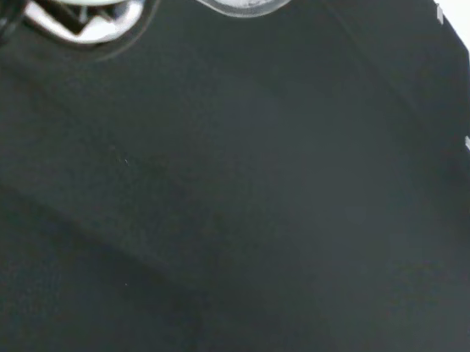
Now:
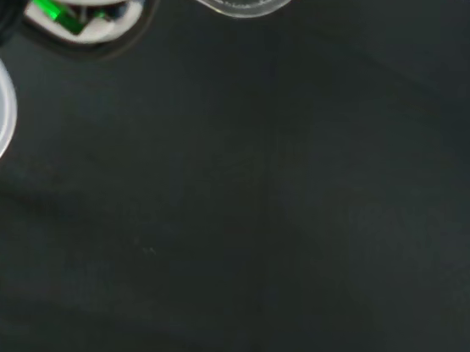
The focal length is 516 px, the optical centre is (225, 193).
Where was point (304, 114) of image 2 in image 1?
[293, 79]
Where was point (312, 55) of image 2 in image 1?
[310, 25]
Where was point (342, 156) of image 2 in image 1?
[317, 131]
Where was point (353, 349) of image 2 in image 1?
[291, 317]
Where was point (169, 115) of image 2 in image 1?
[170, 30]
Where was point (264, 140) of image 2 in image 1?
[253, 91]
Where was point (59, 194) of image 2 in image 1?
[40, 69]
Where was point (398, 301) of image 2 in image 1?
[337, 283]
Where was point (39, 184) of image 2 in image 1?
[20, 50]
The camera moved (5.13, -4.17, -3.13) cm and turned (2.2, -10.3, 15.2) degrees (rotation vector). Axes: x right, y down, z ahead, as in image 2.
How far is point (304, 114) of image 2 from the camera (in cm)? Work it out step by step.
Match in image 1: (293, 79)
Lens distortion: small
Corrected for the turn = (293, 79) rotated by (-2.2, 10.3, -15.2) degrees = (357, 69)
Parallax in x = 357 - 304 = 53 px
Pixels from centre = 357 - 225 = 132 px
Depth = (focal length × move right - pixels from centre × move ahead) / parallax = (516 × 5.13 - 132 × (-3.13)) / 53 = (2647.08 - (-413.16)) / 53 = 3060.24 / 53 = 57.7 cm
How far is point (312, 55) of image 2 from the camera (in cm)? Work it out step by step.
Match in image 1: (310, 25)
Lens distortion: small
Corrected for the turn = (310, 25) rotated by (-2.2, 10.3, -15.2) degrees = (360, 11)
Parallax in x = 360 - 312 = 48 px
Pixels from centre = 360 - 225 = 135 px
Depth = (focal length × move right - pixels from centre × move ahead) / parallax = (516 × 5.13 - 135 × (-3.13)) / 48 = (2647.08 - (-422.55)) / 48 = 3069.63 / 48 = 64.0 cm
